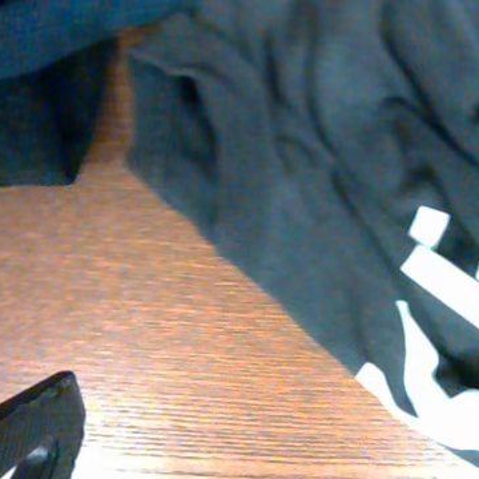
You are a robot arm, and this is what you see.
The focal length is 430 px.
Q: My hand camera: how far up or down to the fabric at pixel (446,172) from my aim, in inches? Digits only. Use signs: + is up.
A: +0.9
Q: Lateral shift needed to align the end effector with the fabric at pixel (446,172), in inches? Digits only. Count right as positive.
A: +2.3
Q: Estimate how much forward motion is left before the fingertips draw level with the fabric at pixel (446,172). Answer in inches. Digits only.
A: 3.5
